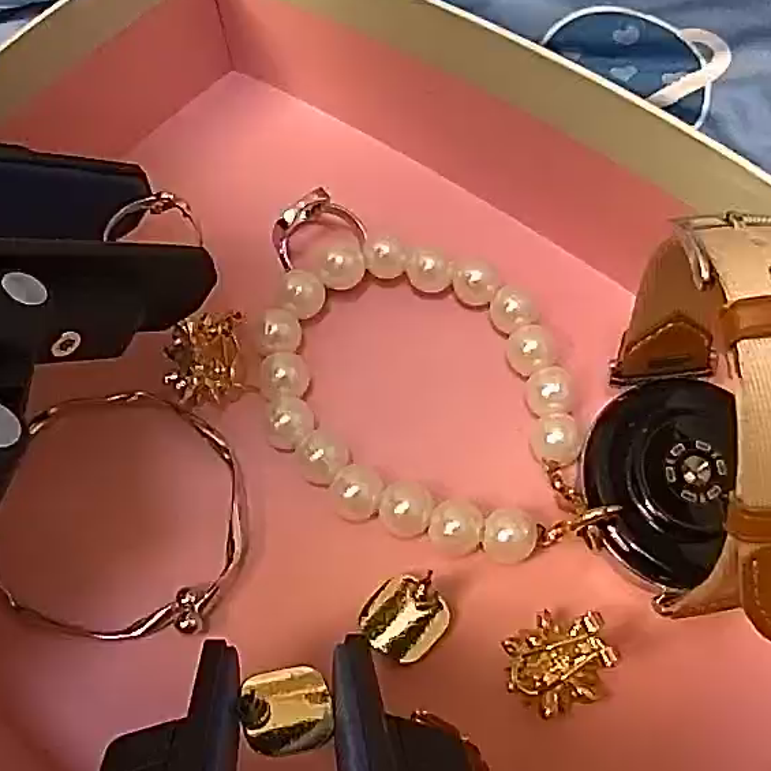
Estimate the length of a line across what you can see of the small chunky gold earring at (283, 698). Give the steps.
Physical span ≈ 1.3 cm
Edges: (278, 668), (294, 753)
Span in the image = √((294 - 278)² + (753 - 668)²) = 86 px
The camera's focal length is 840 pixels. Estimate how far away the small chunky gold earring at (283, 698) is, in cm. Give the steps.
Distance from the camera = focal length · physical span / span in the image = 840 · 1.3 / 86 = 12.7 cm
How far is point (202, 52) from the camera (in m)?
0.189
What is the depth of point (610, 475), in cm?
13.9
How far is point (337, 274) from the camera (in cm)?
16.4
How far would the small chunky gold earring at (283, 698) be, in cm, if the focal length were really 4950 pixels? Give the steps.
Distance from the camera = focal length · physical span / span in the image = 4950 · 1.3 / 86 = 74.8 cm
